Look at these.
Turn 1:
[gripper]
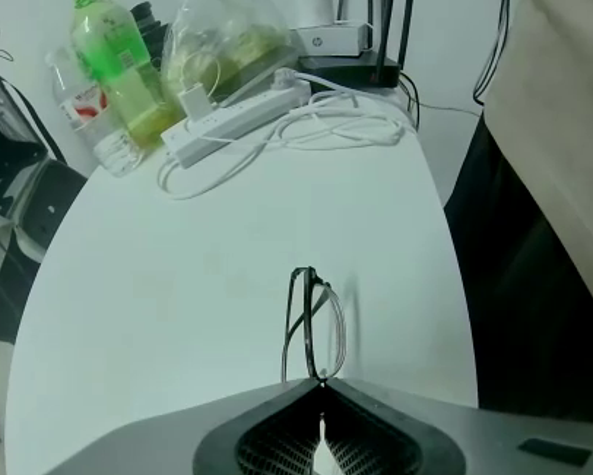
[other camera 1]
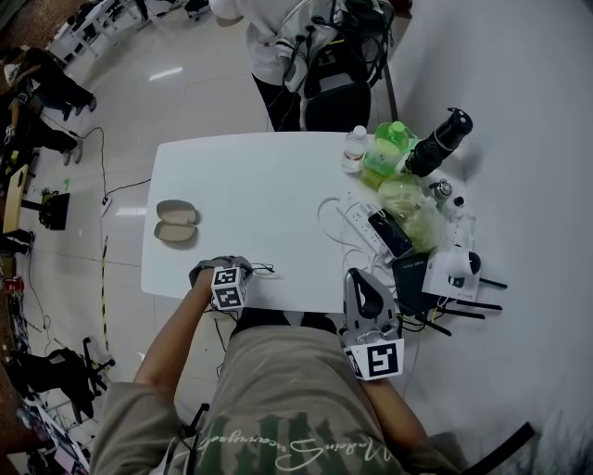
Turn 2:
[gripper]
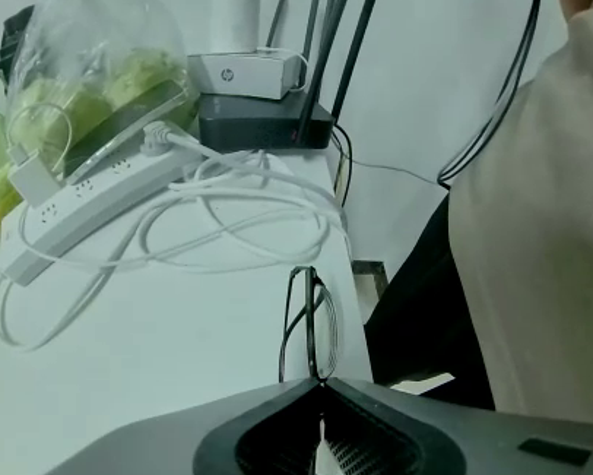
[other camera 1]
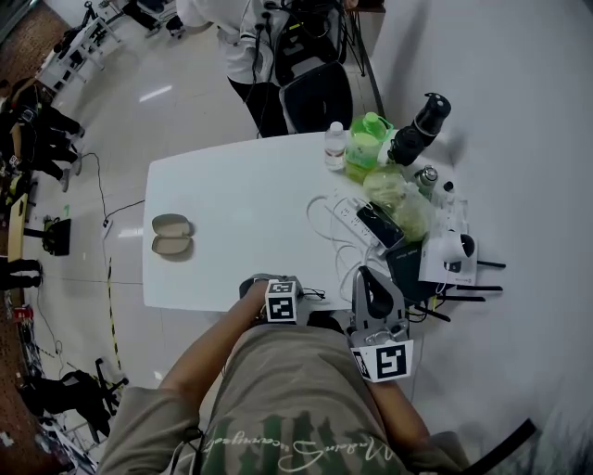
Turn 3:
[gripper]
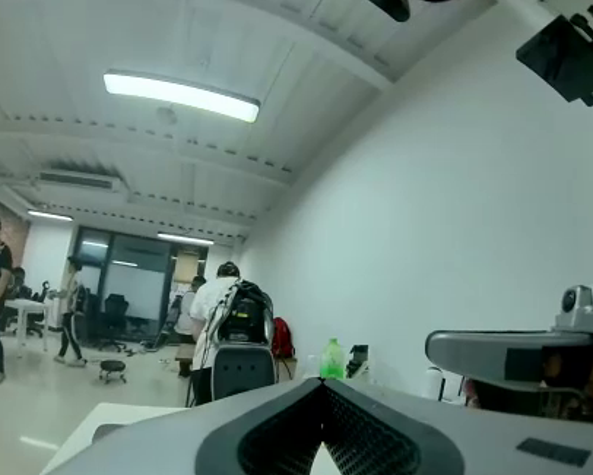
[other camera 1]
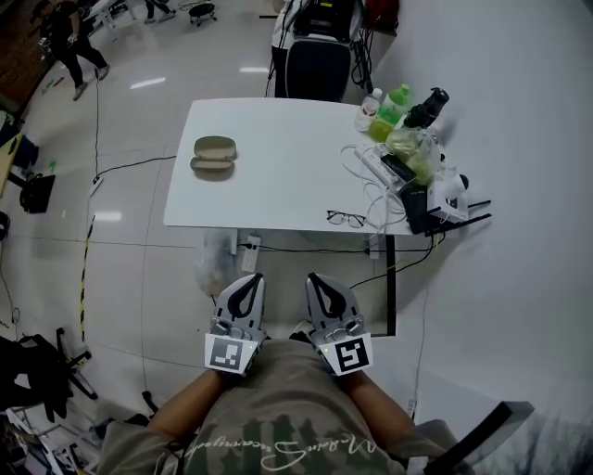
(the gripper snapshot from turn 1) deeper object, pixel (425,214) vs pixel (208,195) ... pixel (208,195)
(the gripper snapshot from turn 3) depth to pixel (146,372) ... 262.7cm
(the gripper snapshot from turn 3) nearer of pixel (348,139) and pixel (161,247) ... pixel (348,139)
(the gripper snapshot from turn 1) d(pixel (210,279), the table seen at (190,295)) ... 2.4cm
